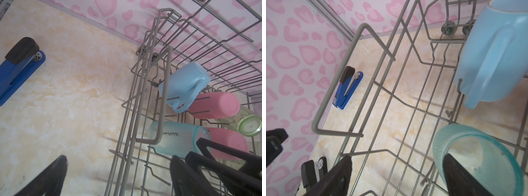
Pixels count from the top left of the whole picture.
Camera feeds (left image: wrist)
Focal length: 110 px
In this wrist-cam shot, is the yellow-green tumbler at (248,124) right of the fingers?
yes

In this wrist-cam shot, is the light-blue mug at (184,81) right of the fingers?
yes

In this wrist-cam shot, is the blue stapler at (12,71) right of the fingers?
no

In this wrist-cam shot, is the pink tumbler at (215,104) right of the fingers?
yes

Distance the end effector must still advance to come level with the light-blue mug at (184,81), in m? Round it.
Approximately 0.19 m.

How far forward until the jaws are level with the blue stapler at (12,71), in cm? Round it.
Roughly 17 cm ahead of the tips.

